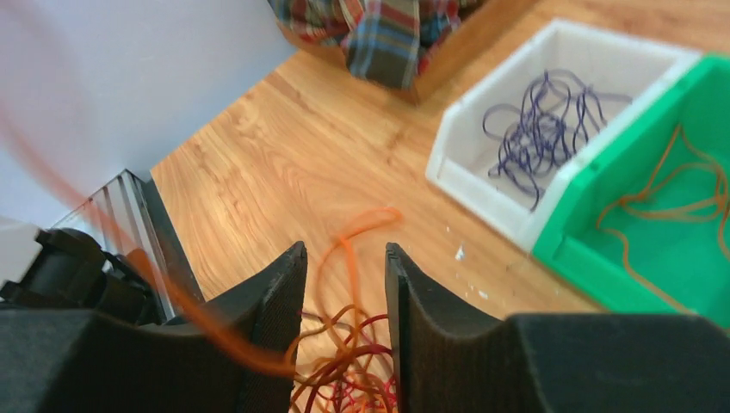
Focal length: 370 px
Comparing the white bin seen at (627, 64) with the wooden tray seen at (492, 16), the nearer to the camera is the white bin.
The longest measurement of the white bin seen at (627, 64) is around 0.188 metres.
